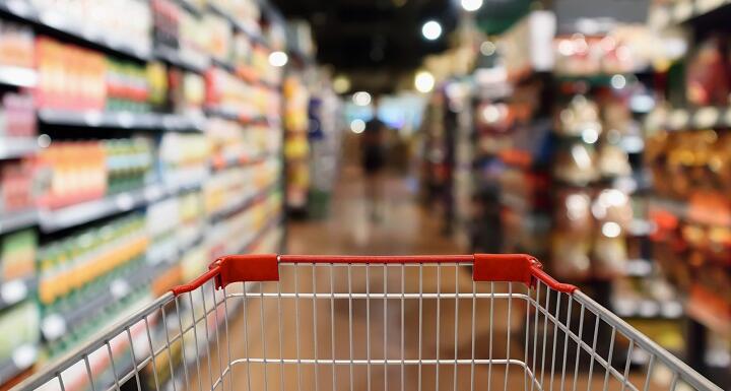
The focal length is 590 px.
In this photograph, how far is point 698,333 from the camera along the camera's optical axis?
3.37 m

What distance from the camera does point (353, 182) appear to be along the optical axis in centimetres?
1825

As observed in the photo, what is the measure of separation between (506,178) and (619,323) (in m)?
3.97

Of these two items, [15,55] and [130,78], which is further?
[130,78]

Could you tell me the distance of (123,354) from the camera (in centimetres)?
273

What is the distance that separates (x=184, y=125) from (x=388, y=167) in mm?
19536

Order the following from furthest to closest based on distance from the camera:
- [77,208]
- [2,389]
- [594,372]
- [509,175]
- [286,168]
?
[286,168]
[509,175]
[594,372]
[77,208]
[2,389]

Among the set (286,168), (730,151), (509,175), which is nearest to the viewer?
(730,151)

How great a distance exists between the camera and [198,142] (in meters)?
3.87

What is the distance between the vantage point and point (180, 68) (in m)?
3.65

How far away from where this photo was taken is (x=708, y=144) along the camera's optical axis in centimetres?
297

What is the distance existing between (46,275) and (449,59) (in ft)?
29.6

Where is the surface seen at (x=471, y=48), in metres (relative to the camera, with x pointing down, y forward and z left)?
(-1.75, 7.08, -1.26)

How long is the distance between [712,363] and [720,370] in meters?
0.08

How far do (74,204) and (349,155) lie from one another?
26.0m

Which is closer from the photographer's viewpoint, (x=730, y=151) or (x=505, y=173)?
(x=730, y=151)

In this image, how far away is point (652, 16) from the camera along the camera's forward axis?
353 centimetres

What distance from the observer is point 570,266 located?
3.78 meters

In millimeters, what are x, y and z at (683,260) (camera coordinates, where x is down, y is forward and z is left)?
(356, 3258, -1744)

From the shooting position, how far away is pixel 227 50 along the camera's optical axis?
4805mm

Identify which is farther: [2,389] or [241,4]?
[241,4]

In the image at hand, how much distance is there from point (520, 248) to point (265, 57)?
3.70m

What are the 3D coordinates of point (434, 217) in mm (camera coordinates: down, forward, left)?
(376, 10000, -1153)
